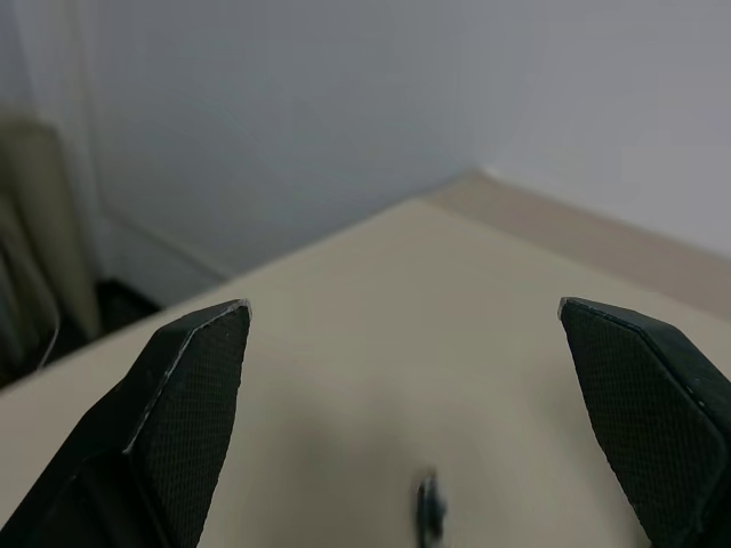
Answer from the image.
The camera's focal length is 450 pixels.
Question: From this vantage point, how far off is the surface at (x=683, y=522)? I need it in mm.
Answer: 63 mm

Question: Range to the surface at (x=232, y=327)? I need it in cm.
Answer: 9 cm

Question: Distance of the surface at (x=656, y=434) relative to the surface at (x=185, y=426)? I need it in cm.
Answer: 7 cm

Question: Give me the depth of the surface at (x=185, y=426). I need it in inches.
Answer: 3 in

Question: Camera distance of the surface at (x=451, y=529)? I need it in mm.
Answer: 206 mm

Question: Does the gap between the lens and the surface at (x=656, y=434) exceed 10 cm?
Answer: no

